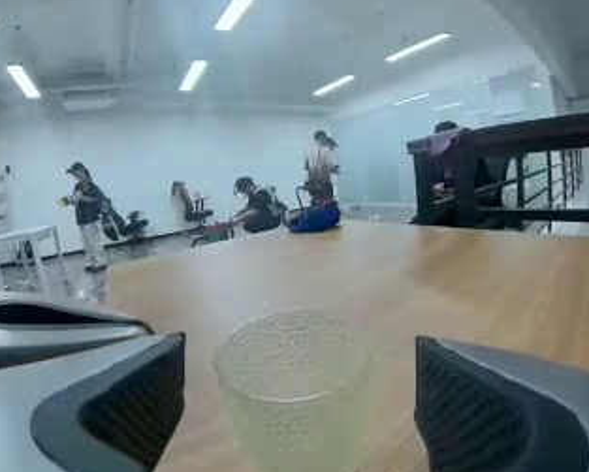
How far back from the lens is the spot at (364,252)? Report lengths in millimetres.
646mm

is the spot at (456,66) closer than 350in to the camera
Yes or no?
yes

